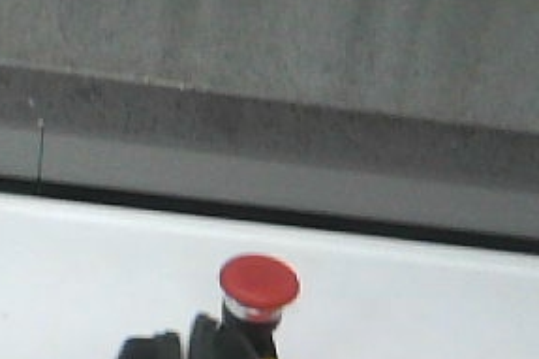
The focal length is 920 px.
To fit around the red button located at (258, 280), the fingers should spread 3.7 centimetres.
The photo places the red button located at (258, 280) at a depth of 43.4 centimetres.
